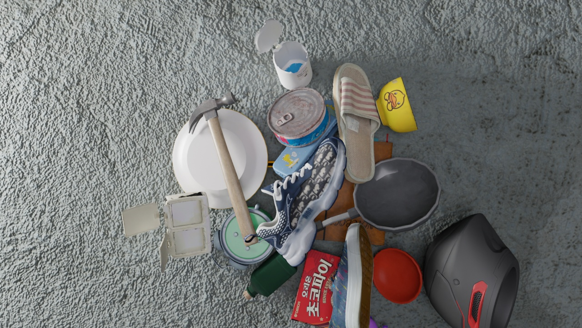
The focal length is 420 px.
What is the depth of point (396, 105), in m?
0.861
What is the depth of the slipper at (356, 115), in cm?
88.2
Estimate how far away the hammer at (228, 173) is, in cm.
90.2
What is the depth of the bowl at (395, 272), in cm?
91.8
